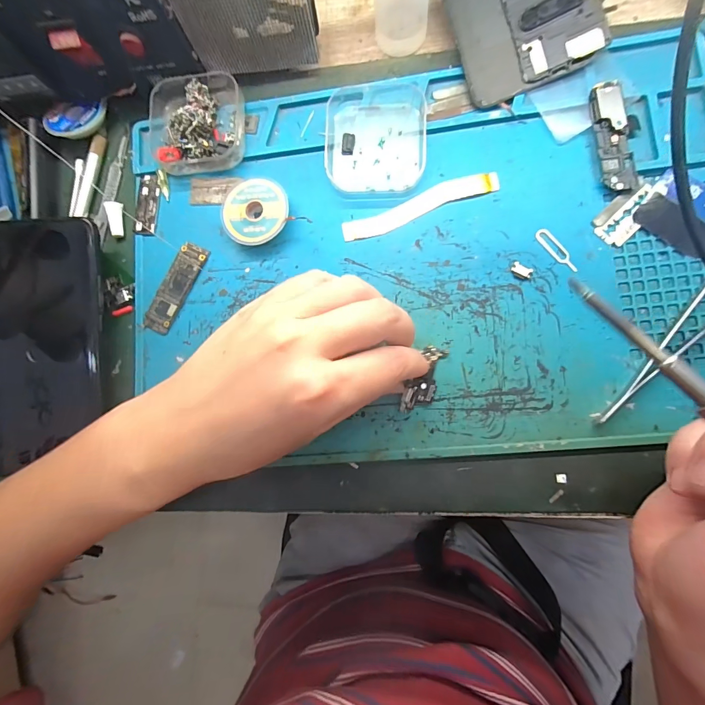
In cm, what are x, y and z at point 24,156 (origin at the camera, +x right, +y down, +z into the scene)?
(-23.2, -13.9, 25.3)

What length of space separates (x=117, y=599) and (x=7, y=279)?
1.151m

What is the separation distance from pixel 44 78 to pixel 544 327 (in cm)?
36.0

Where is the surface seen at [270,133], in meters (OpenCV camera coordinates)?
(-0.057, -0.153, 0.249)

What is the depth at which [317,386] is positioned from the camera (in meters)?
0.150

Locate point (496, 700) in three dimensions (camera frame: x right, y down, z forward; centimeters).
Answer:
(10.3, 24.9, 25.6)

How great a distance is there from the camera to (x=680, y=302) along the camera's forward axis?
0.680 ft

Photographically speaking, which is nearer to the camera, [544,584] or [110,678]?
[544,584]

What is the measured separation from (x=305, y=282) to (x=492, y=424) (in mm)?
136

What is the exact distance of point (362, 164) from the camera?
237mm

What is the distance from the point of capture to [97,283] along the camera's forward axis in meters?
0.233

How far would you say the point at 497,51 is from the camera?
227mm

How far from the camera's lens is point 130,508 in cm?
16.8

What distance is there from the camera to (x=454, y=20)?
0.232 metres

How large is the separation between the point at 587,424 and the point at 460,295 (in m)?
0.104

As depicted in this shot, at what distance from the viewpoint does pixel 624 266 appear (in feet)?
0.704

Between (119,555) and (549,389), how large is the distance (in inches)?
48.91

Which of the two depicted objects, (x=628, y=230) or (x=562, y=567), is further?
(x=562, y=567)

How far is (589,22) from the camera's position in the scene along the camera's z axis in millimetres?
212

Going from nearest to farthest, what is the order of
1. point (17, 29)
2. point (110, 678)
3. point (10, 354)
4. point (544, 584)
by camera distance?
point (17, 29) < point (10, 354) < point (544, 584) < point (110, 678)

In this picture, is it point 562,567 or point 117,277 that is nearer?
point 117,277

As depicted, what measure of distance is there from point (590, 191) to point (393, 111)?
13.4 centimetres

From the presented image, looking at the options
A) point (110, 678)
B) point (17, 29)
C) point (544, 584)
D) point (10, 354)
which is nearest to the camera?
point (17, 29)
